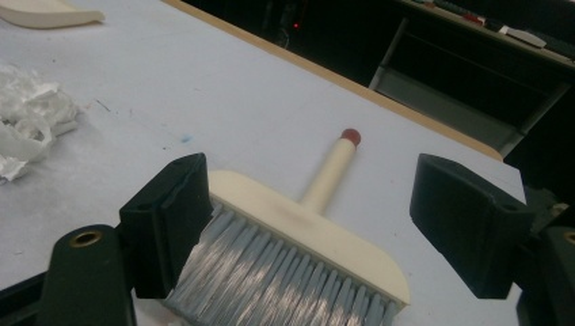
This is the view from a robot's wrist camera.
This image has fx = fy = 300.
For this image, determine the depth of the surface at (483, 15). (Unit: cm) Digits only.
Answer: 120.6
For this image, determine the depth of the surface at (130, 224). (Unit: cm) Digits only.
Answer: 6.6
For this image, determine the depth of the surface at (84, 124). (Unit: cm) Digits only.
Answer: 25.1
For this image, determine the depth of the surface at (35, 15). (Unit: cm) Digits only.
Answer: 34.1
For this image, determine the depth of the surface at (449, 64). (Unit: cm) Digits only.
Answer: 147.8
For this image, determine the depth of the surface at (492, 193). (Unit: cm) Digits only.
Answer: 7.1
